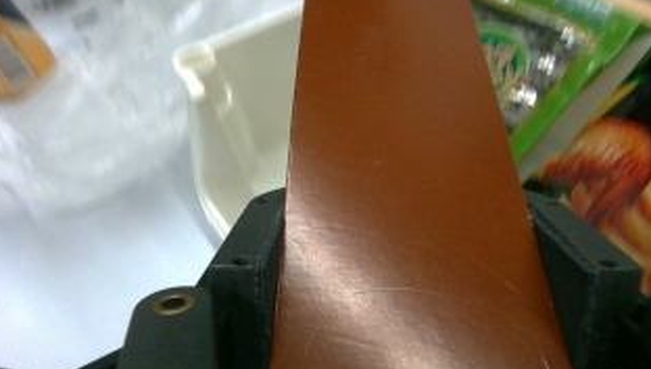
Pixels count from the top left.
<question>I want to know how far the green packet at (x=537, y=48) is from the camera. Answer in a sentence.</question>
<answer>The depth is 223 millimetres.</answer>
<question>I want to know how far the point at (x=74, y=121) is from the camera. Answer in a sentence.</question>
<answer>The depth is 225 millimetres.</answer>
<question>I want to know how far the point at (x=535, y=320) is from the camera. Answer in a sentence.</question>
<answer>The depth is 73 millimetres.</answer>
